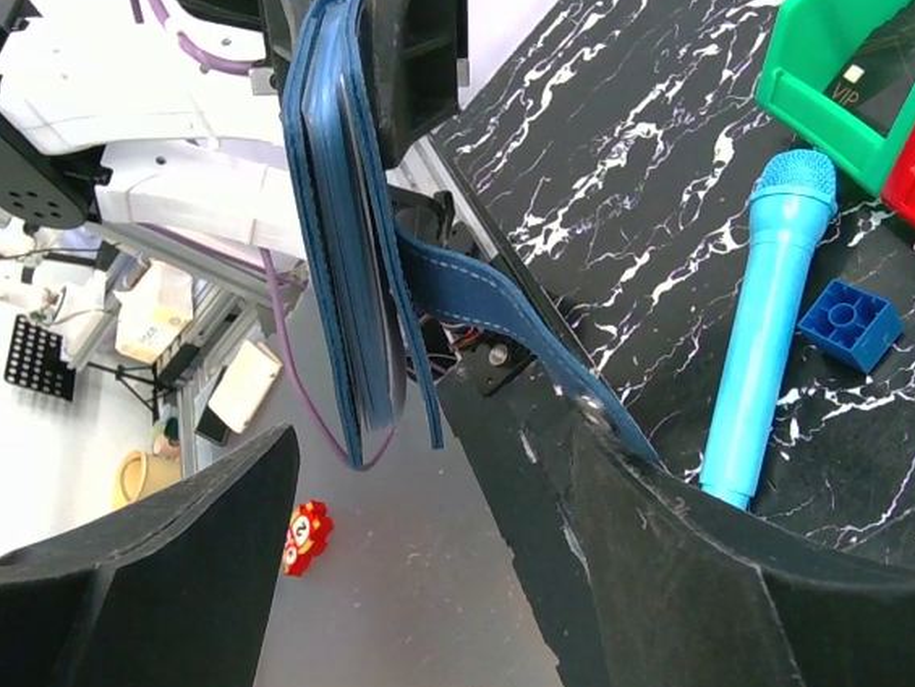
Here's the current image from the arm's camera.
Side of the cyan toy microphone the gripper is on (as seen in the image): left
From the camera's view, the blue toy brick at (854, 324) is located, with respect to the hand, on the right.
